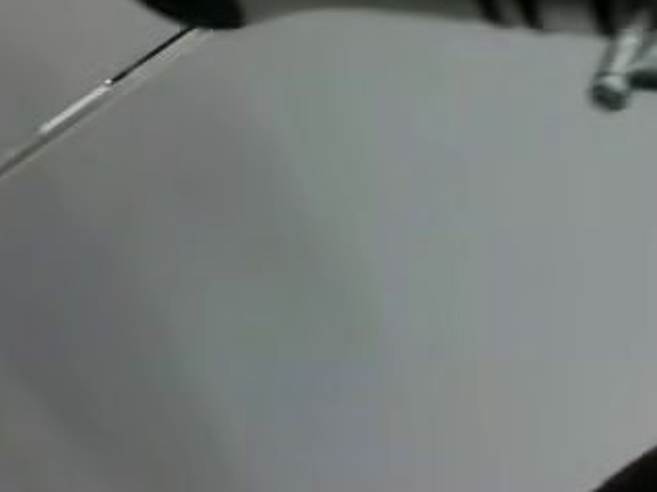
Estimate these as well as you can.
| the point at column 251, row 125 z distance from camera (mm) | 597 |
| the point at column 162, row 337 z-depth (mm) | 594 |
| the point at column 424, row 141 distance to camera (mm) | 638 |
